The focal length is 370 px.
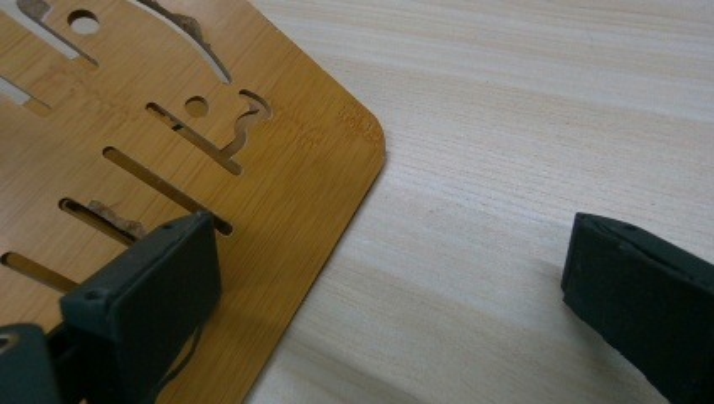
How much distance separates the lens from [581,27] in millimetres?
141

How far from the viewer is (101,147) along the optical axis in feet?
0.252

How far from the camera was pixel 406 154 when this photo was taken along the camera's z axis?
0.129 m

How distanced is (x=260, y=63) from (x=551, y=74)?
104 millimetres

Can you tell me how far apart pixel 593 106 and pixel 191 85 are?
0.411 ft

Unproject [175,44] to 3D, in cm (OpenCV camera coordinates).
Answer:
(-4.2, -3.7, 8.6)

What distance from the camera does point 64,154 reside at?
74mm

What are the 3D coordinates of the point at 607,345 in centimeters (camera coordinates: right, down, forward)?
(6.2, 3.6, 9.0)

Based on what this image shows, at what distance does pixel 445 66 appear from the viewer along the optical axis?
14.5cm

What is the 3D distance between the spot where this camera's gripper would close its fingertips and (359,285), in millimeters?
20

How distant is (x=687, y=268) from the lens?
0.200 feet

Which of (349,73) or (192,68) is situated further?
(349,73)

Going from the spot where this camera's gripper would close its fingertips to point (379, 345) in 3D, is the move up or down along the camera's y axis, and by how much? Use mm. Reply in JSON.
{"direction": "down", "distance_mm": 33}

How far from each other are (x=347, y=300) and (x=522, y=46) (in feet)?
0.387

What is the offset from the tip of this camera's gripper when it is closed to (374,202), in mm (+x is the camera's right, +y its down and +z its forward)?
(-3, -6, 9)

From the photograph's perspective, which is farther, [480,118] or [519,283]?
[480,118]

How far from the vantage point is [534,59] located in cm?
13.8

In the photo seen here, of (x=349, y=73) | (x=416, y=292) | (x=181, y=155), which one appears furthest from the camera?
(x=349, y=73)

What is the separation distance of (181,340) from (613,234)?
0.282 ft

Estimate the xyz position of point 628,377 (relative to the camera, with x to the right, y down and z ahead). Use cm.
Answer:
(6.5, 4.2, 8.6)

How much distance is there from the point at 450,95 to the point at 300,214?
7.8cm

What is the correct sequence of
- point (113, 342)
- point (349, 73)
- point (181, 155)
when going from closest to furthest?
point (113, 342)
point (181, 155)
point (349, 73)

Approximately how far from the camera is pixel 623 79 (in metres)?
0.126

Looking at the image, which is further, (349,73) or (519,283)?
(349,73)

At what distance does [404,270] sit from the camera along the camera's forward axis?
109 millimetres

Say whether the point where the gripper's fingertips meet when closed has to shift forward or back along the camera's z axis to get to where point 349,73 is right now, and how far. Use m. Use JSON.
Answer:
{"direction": "forward", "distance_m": 0.042}
